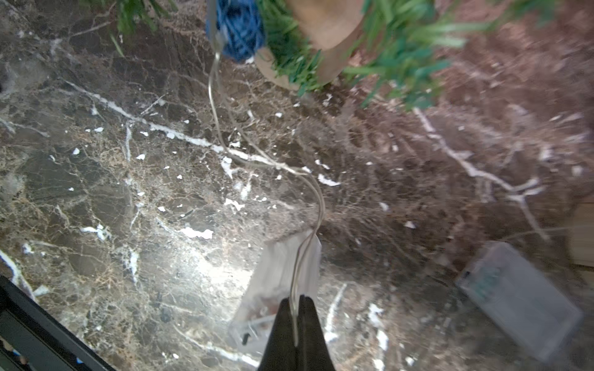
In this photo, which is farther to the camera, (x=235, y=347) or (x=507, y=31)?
(x=507, y=31)

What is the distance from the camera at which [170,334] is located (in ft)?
0.632

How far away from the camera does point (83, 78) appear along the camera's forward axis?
0.730ft

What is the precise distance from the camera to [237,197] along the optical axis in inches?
8.03

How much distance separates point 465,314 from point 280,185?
0.652 ft

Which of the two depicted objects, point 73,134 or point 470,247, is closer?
point 470,247

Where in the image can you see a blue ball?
(239, 28)

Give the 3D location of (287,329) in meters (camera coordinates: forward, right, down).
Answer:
(0.073, -0.002, 0.045)

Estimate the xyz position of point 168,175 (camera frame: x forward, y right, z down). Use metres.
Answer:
(0.208, -0.126, -0.014)

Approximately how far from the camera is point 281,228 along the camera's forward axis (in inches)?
7.84

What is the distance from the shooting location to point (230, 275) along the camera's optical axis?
196mm

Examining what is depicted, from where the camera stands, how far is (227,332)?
0.191 m

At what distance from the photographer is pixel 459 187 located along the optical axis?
0.197 metres

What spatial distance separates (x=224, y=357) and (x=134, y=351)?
8.5cm

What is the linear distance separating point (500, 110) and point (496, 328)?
190mm

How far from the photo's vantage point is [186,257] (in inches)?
7.85

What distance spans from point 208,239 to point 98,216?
0.376 ft
